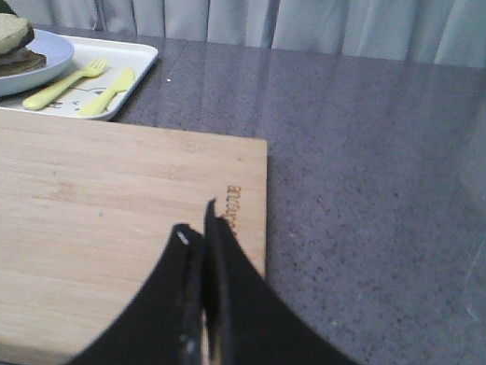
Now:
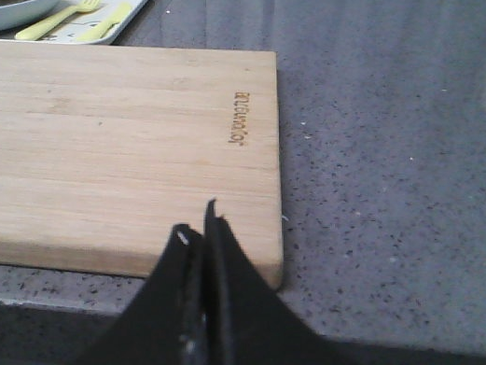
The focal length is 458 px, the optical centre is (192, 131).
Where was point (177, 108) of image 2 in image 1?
[173, 200]
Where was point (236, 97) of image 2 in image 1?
[228, 191]
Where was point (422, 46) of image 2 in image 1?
[403, 137]
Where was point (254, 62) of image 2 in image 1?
[246, 150]
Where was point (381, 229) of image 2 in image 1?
[354, 341]
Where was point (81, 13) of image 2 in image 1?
[87, 78]
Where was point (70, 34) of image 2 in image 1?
[75, 101]
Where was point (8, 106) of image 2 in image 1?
[15, 189]
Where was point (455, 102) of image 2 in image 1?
[430, 204]
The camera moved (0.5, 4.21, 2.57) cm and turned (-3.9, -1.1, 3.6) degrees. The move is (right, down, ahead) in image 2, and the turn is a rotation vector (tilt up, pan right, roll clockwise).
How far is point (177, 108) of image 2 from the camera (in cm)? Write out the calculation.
In image 1: (173, 200)
Lens distortion: small
With the camera's turn undone = (173, 200) rotated by (3.9, 1.1, -3.6) degrees = (185, 169)
Disparity in y = 169 - 108 = 61 px
Pixels from centre = 169 - 131 = 38 px
Depth = (focal length * move down - pixels from centre * move ahead) / disparity = (458 * 4.21 - 38 * 2.57) / 61 = (1928.18 - 97.66) / 61 = 1830.52 / 61 = 30.0 cm
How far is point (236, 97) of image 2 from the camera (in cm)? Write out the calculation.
In image 1: (228, 191)
Lens distortion: small
With the camera's turn undone = (228, 191) rotated by (3.9, 1.1, -3.6) degrees = (239, 157)
Disparity in y = 157 - 97 = 60 px
Pixels from centre = 157 - 131 = 26 px
Depth = (focal length * move down - pixels from centre * move ahead) / disparity = (458 * 4.21 - 26 * 2.57) / 60 = (1928.18 - 66.82) / 60 = 1861.36 / 60 = 31.0 cm
